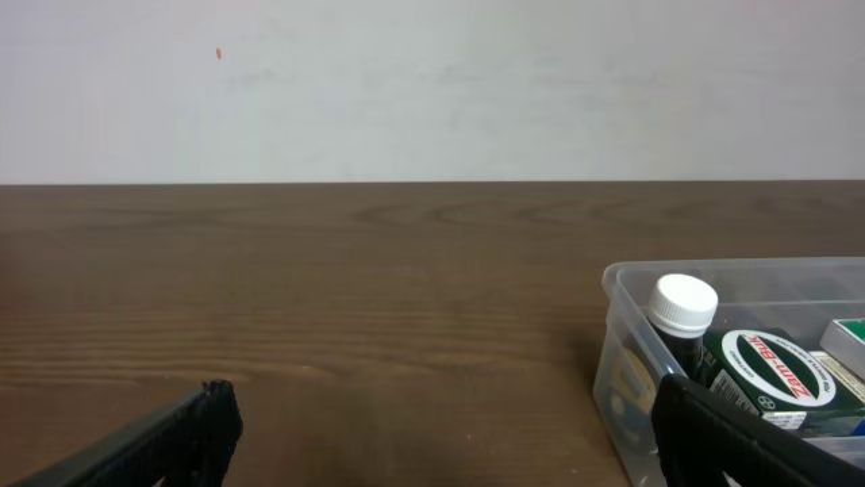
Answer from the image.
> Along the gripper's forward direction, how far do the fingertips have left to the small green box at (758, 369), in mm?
119mm
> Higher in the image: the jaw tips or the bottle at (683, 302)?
the bottle at (683, 302)
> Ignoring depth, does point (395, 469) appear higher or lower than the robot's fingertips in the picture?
lower
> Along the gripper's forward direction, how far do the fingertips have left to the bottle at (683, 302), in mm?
115mm
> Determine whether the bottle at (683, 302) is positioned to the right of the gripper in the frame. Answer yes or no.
yes
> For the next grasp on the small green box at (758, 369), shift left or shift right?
right
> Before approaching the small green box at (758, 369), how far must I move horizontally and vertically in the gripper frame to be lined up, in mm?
183mm right, 99mm down
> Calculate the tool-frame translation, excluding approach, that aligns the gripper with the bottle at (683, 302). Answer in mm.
126mm right, 51mm down
